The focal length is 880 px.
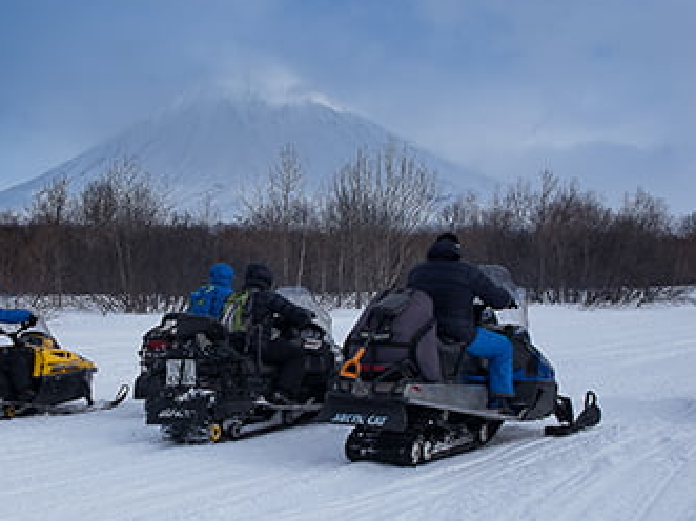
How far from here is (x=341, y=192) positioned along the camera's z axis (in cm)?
3889

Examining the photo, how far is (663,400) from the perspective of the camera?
10.9m

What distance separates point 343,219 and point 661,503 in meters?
32.9

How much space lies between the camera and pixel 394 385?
6.94 meters

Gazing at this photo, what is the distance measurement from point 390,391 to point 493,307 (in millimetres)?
1557

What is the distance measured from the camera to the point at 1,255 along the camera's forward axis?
2973 centimetres

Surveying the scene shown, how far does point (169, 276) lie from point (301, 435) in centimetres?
2325

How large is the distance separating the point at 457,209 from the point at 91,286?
81.9 ft

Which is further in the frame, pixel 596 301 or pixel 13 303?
pixel 596 301

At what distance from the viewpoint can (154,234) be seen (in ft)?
102

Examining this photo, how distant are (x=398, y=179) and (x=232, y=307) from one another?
3087 centimetres

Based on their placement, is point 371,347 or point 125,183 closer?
point 371,347

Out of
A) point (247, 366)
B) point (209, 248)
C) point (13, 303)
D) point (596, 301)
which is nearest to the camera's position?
point (247, 366)

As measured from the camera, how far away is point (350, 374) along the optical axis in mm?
7123

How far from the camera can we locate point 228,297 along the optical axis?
879cm

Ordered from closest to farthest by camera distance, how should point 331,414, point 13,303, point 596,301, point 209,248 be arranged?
1. point 331,414
2. point 13,303
3. point 209,248
4. point 596,301

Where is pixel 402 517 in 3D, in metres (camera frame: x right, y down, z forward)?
(0.32, 1.51, 5.20)

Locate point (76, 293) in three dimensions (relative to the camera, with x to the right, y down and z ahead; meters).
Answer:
(-9.65, 1.10, 30.54)

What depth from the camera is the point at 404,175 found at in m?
39.0

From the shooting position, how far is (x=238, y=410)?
8.00m

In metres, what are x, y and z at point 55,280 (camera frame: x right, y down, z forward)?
(-10.25, 0.63, 30.01)

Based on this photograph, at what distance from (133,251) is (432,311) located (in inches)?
974
